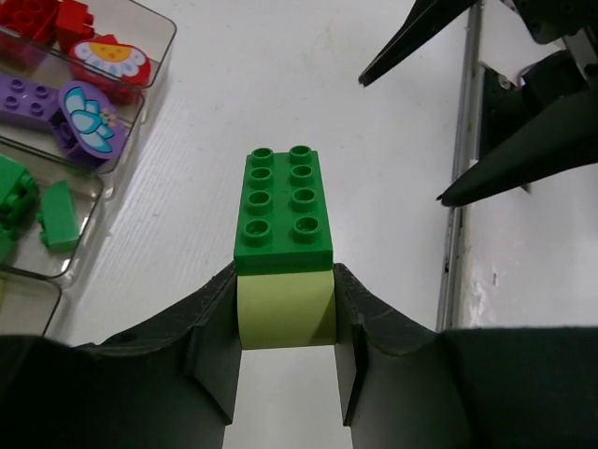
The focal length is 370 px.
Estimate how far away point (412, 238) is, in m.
0.46
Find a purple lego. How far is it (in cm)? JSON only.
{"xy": [28, 102], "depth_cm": 28.7}
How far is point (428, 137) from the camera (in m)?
0.52
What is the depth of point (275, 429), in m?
0.33
